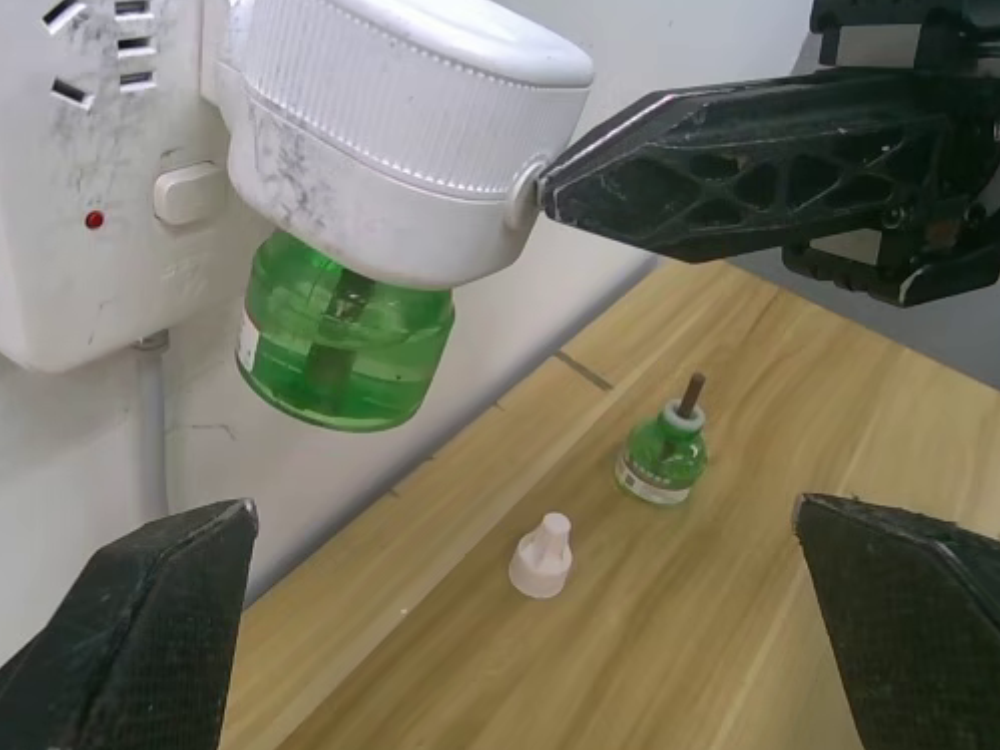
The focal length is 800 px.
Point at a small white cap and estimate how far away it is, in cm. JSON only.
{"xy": [542, 558], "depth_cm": 34.4}
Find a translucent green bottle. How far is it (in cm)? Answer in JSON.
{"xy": [341, 347], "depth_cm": 13.8}
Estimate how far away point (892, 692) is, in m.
0.080
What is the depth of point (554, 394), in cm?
45.9
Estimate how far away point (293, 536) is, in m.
0.349
